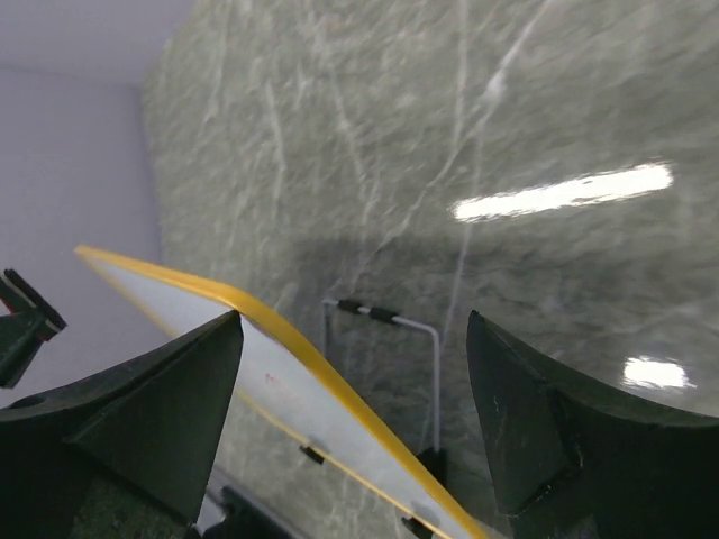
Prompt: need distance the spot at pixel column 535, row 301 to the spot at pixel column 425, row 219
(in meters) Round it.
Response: Somewhere around 0.10 m.

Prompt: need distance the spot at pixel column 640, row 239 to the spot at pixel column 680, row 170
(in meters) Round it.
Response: Somewhere around 0.04 m.

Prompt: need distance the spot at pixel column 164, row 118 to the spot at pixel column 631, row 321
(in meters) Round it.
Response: Somewhere around 0.75 m.

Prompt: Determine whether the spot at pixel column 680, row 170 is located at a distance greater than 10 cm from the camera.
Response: yes

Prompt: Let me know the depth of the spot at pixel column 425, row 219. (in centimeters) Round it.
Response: It's roughly 34 cm from the lens.

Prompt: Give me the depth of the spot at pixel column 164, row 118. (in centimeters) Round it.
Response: About 74 cm.

